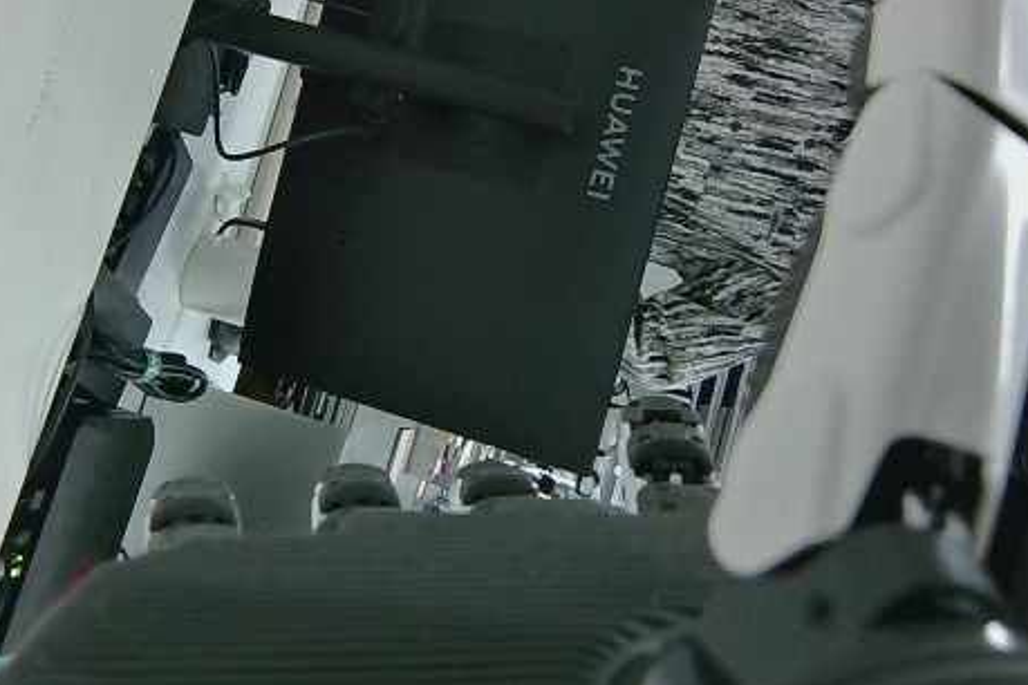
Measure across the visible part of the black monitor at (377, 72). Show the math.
True span ~ 37.0 cm
Endpoints: (208, 28), (674, 151)
Span in pixels = sqrt((674 - 208)**2 + (151 - 28)**2) = 482 px
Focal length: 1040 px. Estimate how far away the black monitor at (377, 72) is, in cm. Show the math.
Distance = focal length * true span / span in pixels = 1040 * 37.0 / 482 = 79.8 cm
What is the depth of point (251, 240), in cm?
108.6
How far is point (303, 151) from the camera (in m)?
0.886
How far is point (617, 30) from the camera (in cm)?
82.1
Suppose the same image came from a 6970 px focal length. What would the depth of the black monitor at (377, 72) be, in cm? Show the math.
Distance = focal length * true span / span in pixels = 6970 * 37.0 / 482 = 535.0 cm
